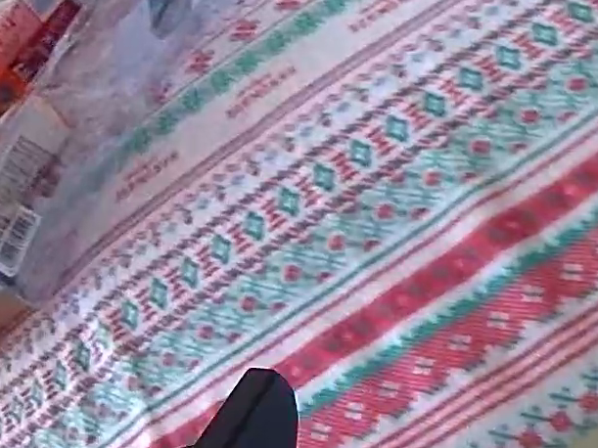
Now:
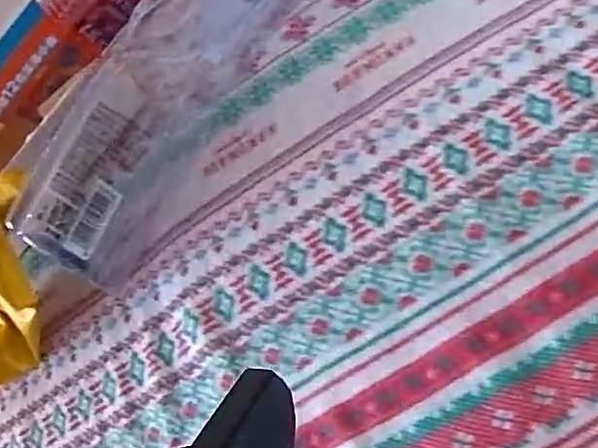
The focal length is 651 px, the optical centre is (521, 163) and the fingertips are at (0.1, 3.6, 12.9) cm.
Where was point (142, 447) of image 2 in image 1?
[64, 445]
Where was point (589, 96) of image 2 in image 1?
[441, 115]
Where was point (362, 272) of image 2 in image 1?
[242, 282]
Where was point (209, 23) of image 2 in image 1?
[124, 60]
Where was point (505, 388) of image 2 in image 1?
[357, 383]
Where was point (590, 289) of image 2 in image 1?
[432, 291]
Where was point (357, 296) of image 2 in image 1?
[238, 304]
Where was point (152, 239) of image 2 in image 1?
[73, 259]
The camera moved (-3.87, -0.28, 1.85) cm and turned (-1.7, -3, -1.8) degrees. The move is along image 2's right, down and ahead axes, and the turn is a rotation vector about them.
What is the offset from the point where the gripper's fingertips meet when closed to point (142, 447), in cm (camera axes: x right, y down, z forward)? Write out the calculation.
Match in image 1: (64, 445)
Lens distortion: too large to triangulate
Depth by eye: about 20.0 cm
Right of the camera: about -14.4 cm
Down from the camera: about 10.8 cm
From the fingertips = (right, down, depth) - fingertips = (-14.4, 10.8, 20.0) - (0.1, 3.6, 12.9) = (-14.5, 7.2, 7.1) cm
Would closing now pinch that exact spot? no
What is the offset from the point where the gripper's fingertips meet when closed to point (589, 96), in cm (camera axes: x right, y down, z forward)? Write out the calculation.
Match in image 1: (441, 115)
Lens distortion: small
With the camera's turn undone = (441, 115) rotated by (1.7, 3, 1.8) degrees = (477, 94)
Parallax in x = 477 - 589 = -112 px
Pixels from centre = 477 - 521 = -44 px
Depth = (focal length * move right - pixels from centre * move ahead) / parallax = (651 * (-3.87) - (-44) * 1.85) / (-112) = (-2519.37 - (-81.4)) / (-112) = -2437.97 / (-112) = 21.8 cm
Right of the camera = (x - centre x) * depth / focal length = (589 - 521) * 21.8 / 651 = 2.3 cm
Down from the camera = (y - centre y) * depth / focal length = (96 - 163) * 21.8 / 651 = -2.2 cm
From the fingertips = (right, down, depth) - fingertips = (2.3, -2.2, 21.8) - (0.1, 3.6, 12.9) = (2.2, -5.8, 8.9) cm
Would closing now pinch that exact spot? no
